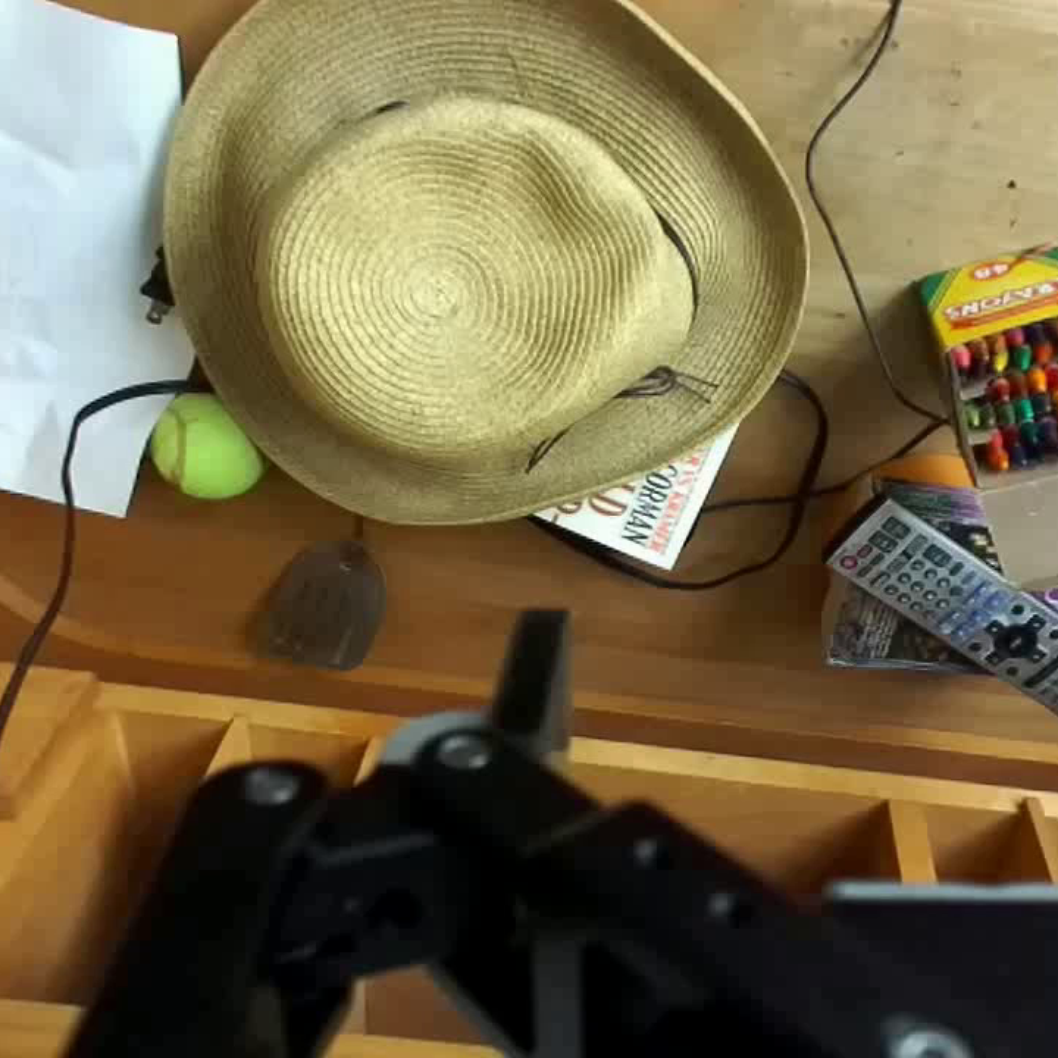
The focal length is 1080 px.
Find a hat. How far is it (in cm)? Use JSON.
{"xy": [485, 232], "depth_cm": 47.7}
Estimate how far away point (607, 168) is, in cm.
47.0
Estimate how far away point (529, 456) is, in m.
0.56
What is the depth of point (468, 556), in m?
0.69
